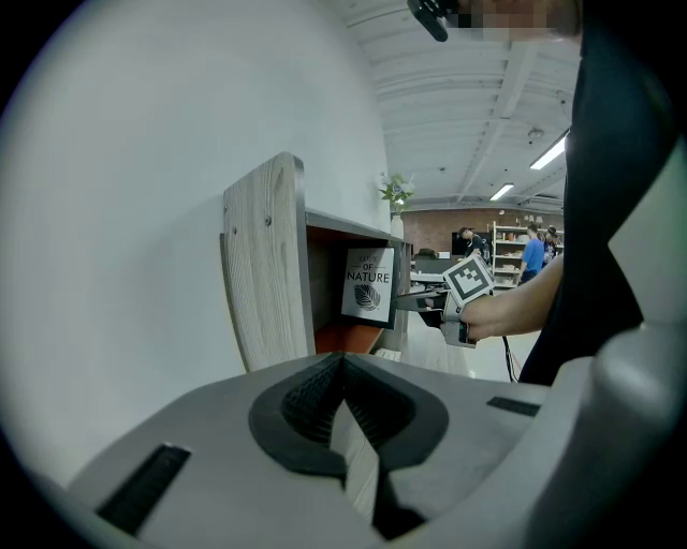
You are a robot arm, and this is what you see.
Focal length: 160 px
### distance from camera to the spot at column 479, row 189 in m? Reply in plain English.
The spot at column 479, row 189 has a depth from the camera of 3.017 m.

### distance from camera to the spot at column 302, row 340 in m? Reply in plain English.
The spot at column 302, row 340 has a depth from the camera of 0.129 m.

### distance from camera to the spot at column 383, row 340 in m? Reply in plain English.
The spot at column 383, row 340 has a depth from the camera of 0.756 m.

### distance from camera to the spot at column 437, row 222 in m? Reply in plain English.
The spot at column 437, row 222 has a depth from the camera of 4.422 m.

